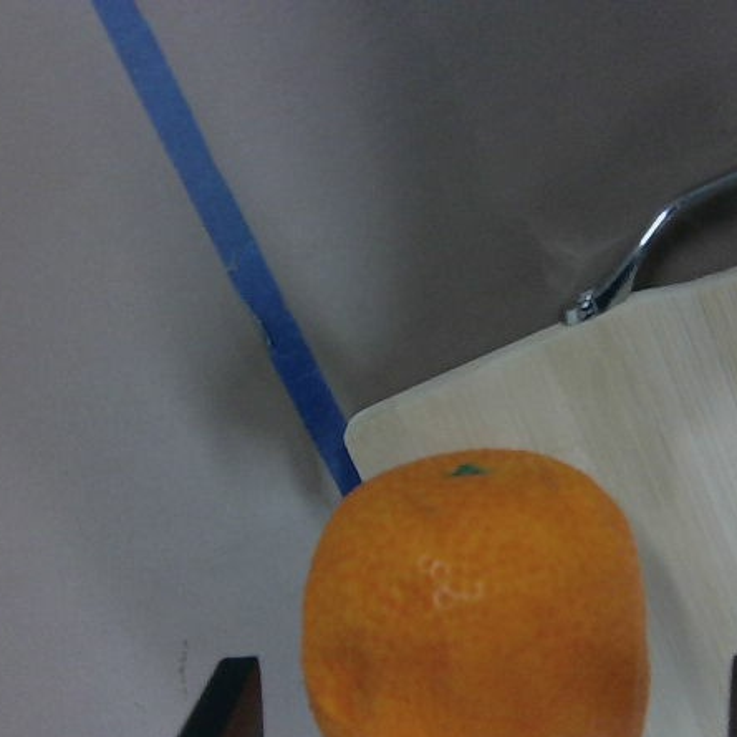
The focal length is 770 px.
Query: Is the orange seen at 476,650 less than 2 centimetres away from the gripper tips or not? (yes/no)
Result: No
